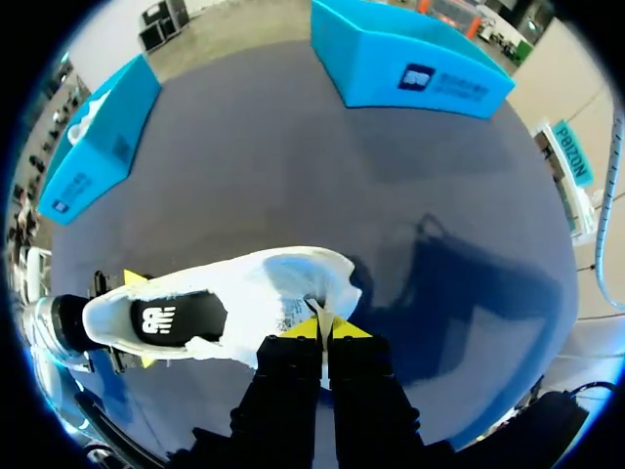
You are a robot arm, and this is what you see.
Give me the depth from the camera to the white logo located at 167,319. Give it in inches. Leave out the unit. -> 6.6
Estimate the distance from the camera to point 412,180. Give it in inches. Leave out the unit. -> 10.0
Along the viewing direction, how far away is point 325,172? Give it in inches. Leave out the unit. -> 9.7
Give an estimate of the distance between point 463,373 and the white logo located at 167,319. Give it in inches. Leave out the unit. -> 15.3
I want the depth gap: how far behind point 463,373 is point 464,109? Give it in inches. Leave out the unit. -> 3.6
